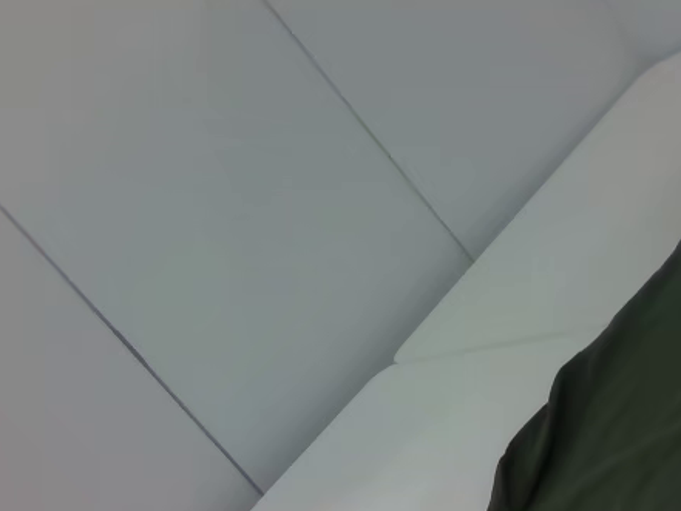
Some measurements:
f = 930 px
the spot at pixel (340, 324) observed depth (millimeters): 1116
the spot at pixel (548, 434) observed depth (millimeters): 633
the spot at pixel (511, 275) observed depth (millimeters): 1028
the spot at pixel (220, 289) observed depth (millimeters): 1056
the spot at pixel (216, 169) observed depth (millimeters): 1074
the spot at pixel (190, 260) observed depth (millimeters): 1045
